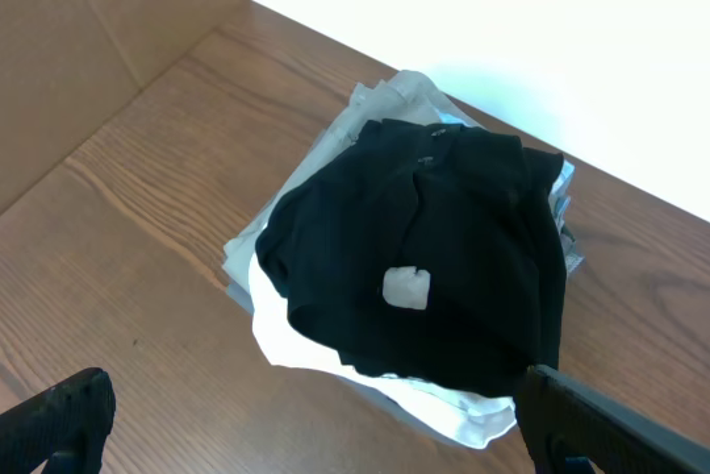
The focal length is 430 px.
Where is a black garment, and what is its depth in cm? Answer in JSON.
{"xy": [425, 199], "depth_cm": 28.6}
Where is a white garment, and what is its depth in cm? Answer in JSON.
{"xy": [472, 419], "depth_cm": 30.2}
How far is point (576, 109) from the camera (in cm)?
43.9
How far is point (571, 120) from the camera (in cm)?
45.2
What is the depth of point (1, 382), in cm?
40.6
